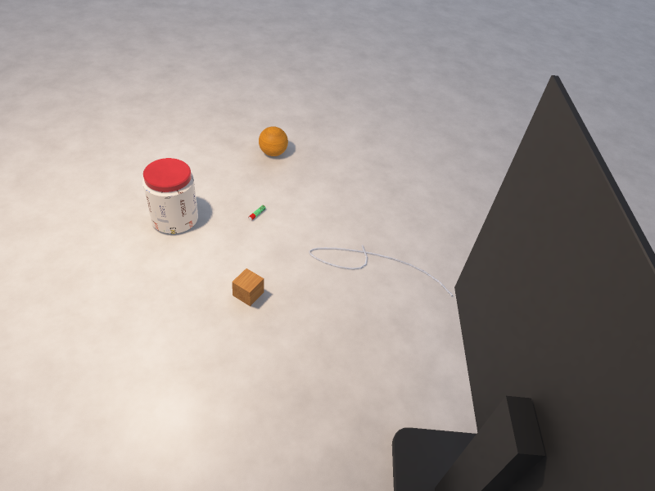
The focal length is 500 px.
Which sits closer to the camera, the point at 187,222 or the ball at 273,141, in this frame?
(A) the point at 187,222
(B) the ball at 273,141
A

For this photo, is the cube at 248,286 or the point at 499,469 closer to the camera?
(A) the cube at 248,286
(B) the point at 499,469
B

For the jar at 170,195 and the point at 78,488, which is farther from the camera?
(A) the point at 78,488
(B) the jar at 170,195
B

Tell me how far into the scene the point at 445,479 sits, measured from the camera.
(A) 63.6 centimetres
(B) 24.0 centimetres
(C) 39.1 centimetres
A

